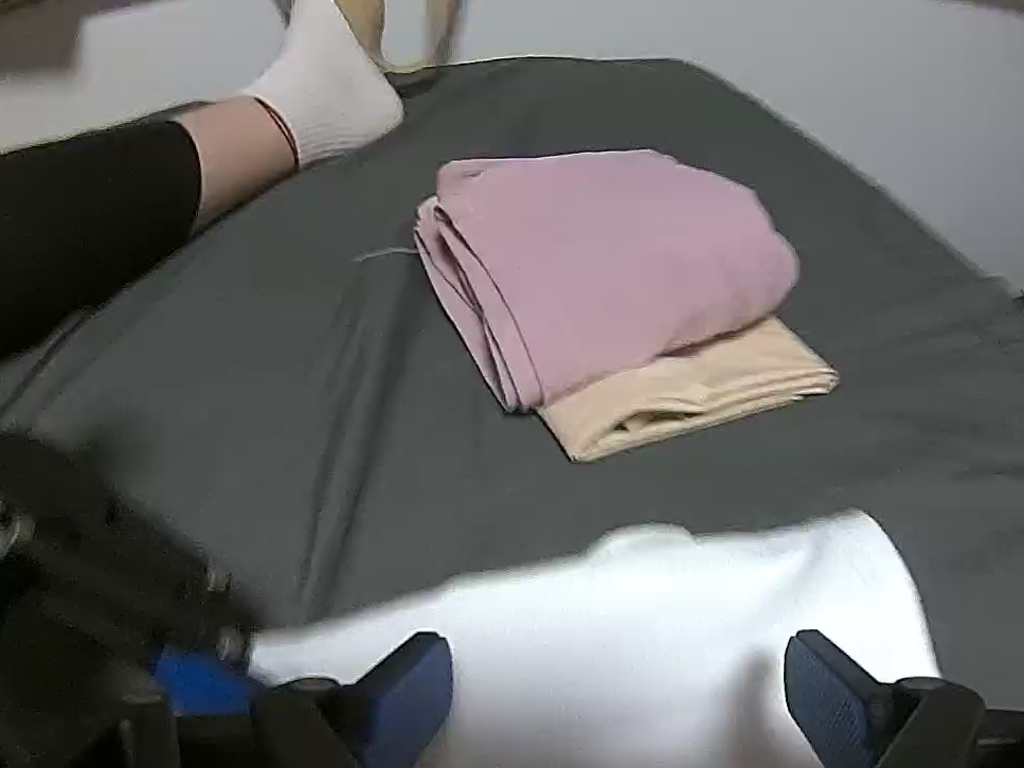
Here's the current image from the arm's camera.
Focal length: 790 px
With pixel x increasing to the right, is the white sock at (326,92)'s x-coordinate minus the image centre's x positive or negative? negative
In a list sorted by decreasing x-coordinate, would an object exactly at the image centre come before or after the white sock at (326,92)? before
